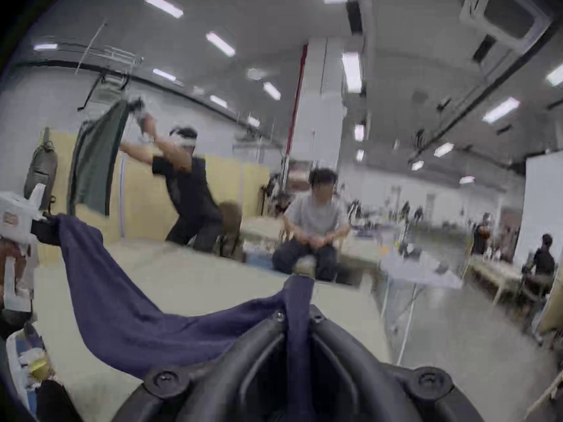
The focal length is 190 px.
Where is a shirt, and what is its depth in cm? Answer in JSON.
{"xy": [317, 219], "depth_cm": 164.0}
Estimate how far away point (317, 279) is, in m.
1.426
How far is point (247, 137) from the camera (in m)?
8.830
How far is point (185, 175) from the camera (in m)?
1.168
